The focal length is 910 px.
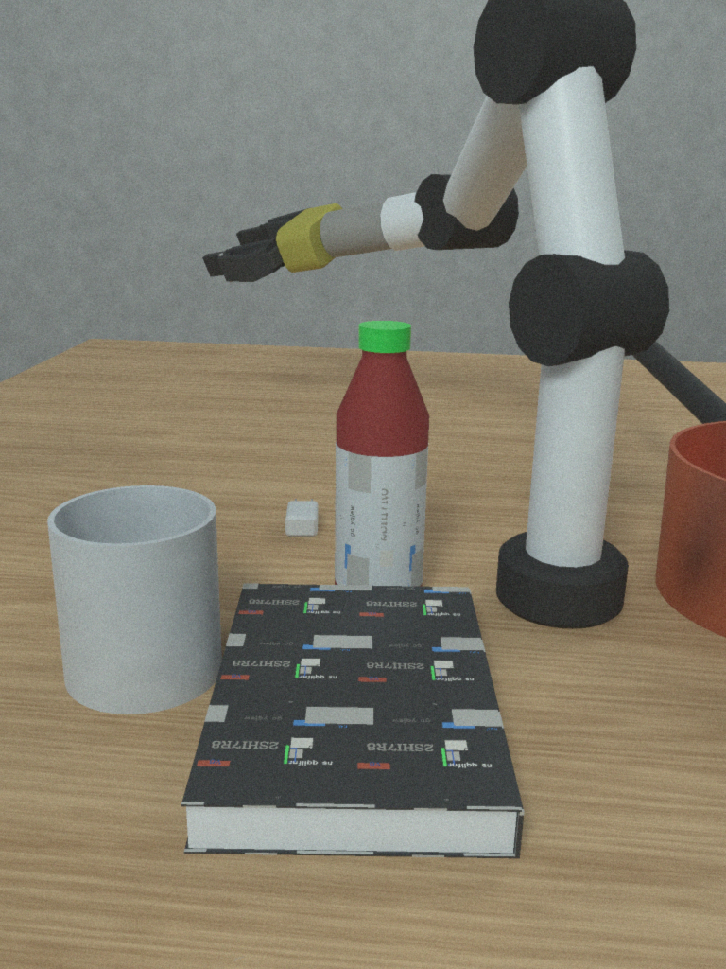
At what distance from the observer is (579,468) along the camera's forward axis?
528 mm

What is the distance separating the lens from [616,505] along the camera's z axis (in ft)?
2.447

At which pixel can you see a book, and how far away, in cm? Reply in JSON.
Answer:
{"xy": [354, 730], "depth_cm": 40.8}

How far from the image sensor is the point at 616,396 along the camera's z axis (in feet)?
1.715

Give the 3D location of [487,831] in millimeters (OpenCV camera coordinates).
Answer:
(50, 139, 366)

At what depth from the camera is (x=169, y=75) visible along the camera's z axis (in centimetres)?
336.4

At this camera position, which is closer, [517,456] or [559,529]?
[559,529]

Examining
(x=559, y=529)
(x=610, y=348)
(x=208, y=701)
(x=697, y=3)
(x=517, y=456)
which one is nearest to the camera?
(x=208, y=701)

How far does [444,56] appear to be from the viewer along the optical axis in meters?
3.412

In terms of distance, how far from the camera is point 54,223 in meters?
3.509

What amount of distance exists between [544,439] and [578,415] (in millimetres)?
27

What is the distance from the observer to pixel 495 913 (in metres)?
0.341

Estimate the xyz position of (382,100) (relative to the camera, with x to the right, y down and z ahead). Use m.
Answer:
(0.073, -1.446, 3.448)

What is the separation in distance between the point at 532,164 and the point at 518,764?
0.319 m

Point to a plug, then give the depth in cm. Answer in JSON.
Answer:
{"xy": [302, 519], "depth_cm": 66.7}

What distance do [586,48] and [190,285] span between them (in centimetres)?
328.9

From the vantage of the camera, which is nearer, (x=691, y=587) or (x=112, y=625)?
(x=112, y=625)

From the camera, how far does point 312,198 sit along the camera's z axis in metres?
3.548

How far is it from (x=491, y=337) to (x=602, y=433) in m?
3.337
